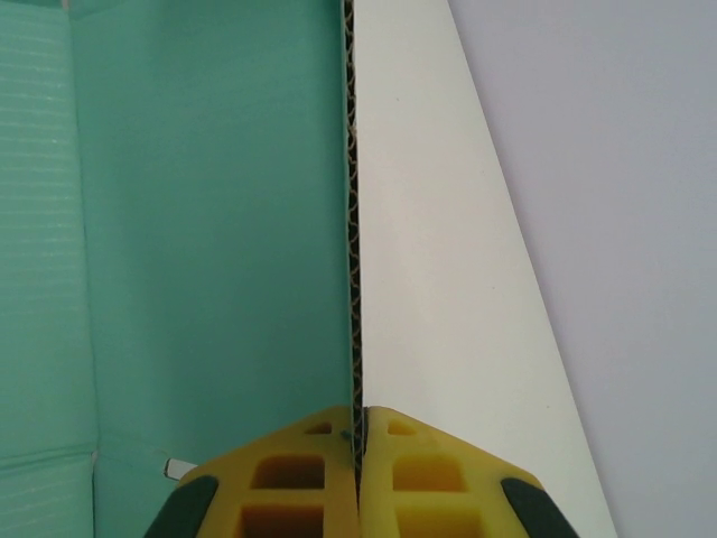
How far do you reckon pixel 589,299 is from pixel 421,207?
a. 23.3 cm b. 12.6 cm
a.
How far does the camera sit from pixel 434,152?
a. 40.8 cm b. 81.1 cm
a.
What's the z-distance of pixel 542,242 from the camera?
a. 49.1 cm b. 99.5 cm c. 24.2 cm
a.
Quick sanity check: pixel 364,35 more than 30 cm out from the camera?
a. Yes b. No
a.
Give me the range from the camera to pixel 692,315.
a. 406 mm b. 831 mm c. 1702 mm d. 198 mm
a.
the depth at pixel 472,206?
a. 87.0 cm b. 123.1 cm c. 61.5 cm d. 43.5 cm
d.
